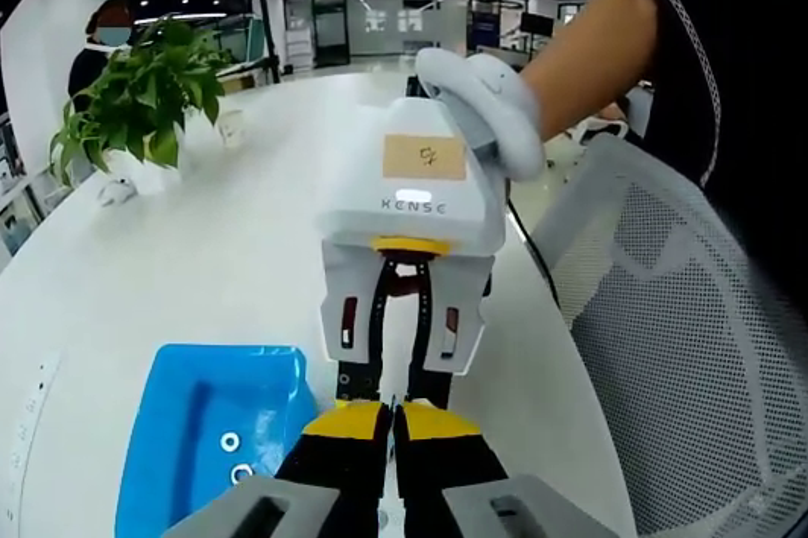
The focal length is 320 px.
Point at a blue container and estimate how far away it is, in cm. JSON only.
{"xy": [205, 392], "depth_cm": 21.6}
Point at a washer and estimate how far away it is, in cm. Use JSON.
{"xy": [228, 439], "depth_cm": 18.7}
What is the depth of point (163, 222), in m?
0.429
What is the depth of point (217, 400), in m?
0.213
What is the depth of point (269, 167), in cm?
54.6
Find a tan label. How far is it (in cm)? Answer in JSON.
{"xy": [410, 157], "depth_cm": 9.4}
